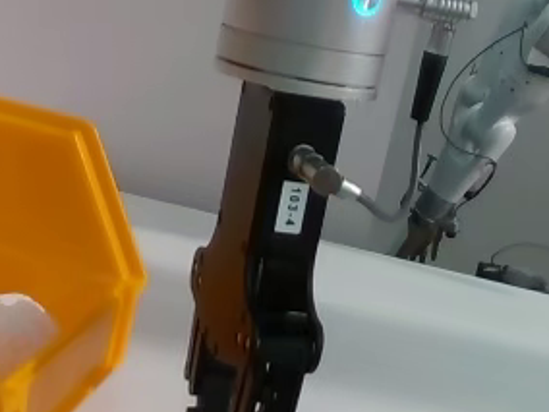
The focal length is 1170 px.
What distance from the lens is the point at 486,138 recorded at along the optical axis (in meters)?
1.945

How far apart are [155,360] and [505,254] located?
1997 millimetres

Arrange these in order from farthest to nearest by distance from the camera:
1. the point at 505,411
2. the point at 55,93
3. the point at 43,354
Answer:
the point at 55,93 → the point at 505,411 → the point at 43,354

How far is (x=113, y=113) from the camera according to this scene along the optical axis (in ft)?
2.741

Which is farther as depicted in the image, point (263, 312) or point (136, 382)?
point (136, 382)

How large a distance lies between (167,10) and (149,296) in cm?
25.4

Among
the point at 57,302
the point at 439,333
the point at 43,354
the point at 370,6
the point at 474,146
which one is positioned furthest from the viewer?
the point at 474,146

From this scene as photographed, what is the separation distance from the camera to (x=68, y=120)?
48.4 centimetres

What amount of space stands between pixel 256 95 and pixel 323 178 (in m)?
0.035

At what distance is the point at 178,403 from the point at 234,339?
0.155m

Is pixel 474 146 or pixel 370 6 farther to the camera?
pixel 474 146

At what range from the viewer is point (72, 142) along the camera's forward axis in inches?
18.91

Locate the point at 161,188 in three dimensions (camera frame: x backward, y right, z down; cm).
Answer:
(-84.9, -8.2, -1.3)

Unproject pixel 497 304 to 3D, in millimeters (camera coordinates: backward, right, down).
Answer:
(-736, 140, 62)

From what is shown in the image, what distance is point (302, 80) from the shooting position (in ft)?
1.134

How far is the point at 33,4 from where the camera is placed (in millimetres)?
816

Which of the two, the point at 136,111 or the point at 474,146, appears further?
the point at 474,146

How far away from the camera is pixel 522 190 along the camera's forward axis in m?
2.556

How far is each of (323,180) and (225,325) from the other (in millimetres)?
65

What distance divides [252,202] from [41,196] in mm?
155

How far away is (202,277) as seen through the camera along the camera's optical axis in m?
0.403

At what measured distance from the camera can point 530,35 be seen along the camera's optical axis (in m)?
1.894

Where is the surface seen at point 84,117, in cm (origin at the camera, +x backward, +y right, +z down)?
(-83.7, -13.5, -6.3)
